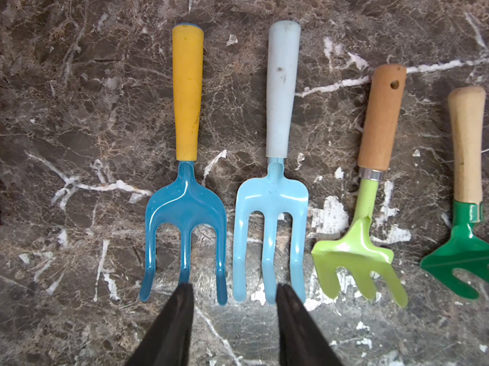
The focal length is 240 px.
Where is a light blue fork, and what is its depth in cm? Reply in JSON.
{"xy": [273, 195], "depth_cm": 20.5}
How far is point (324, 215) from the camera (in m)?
0.216
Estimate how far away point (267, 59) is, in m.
0.210
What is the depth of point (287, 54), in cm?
18.6
